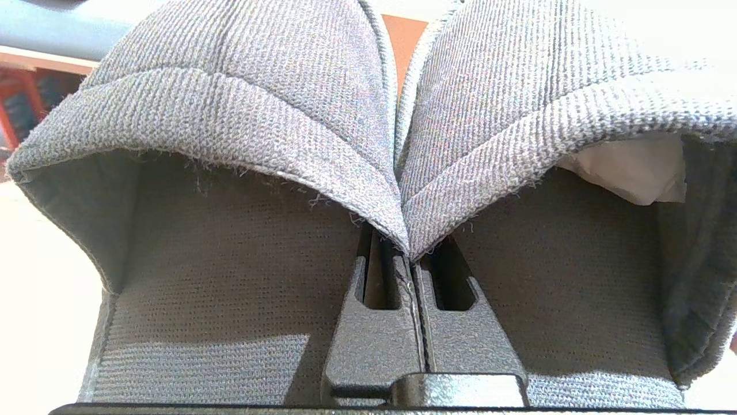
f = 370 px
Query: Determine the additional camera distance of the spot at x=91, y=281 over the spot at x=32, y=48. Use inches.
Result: 5.6
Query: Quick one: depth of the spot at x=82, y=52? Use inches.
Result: 26.4
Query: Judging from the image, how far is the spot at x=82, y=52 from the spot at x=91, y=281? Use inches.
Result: 18.7
